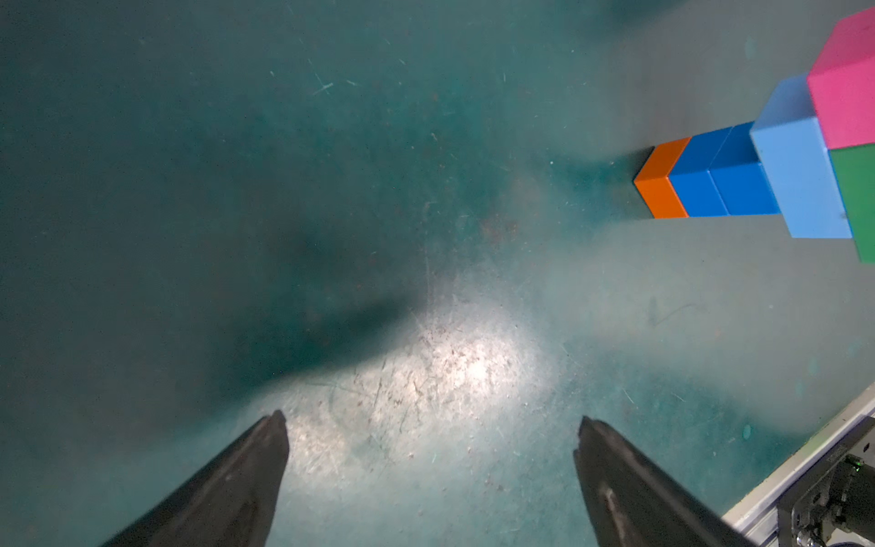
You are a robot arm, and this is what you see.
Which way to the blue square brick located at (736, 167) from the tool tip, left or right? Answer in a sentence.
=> With the gripper as reference, the blue square brick located at (736, 167) sits to the right.
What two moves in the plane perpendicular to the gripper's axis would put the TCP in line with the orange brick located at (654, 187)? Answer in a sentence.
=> The sideways and vertical offset from the gripper's axis to the orange brick located at (654, 187) is 5.0 in right and 1.8 in up.
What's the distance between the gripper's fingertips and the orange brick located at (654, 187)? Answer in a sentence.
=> Distance from the claw tips to the orange brick located at (654, 187) is estimated at 6.9 in.
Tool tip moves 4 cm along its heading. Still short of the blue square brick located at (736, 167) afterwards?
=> yes
